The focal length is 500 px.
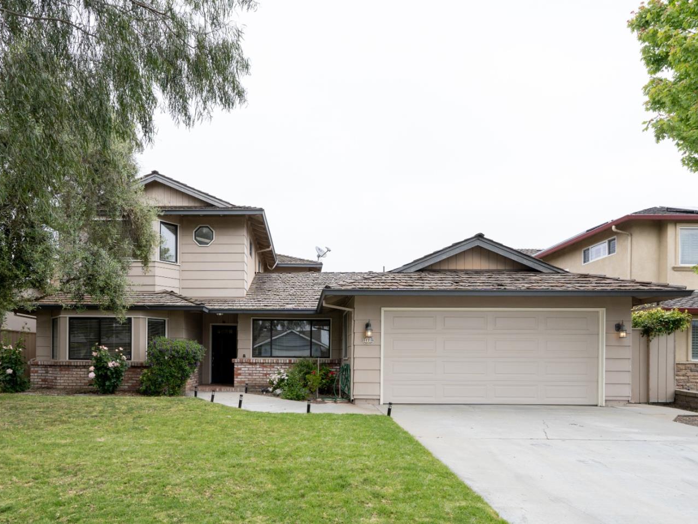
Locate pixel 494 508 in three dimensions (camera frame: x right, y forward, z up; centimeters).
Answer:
(134, 468, -227)

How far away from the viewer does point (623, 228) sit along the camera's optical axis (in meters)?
15.5

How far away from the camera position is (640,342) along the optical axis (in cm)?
1229

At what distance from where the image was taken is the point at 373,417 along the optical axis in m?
9.18

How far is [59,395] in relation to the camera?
1191cm

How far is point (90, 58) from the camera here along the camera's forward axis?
17.1 feet

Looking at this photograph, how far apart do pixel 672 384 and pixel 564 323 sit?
3.45m

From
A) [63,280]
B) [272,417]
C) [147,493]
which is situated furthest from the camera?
[63,280]

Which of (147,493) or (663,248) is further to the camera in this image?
(663,248)

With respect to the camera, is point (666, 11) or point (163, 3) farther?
point (666, 11)

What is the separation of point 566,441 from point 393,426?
2.64 meters

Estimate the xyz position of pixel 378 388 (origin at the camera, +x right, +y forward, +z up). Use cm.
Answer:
(65, 1114, -281)

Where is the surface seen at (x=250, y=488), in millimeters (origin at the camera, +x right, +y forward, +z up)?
(-996, 5043, -2287)

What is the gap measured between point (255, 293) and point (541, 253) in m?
12.2

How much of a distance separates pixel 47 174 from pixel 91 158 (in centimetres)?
546

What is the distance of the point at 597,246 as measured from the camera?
1748 centimetres

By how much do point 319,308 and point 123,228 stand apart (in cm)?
531

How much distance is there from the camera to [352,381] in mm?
11391

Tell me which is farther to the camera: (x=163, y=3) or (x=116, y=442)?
(x=116, y=442)

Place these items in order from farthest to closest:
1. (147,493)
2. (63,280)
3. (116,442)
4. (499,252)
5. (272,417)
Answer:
(499,252)
(63,280)
(272,417)
(116,442)
(147,493)

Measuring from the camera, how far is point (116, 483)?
5.09 meters

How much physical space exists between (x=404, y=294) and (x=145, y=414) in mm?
5644

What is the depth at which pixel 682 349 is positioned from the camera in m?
13.8
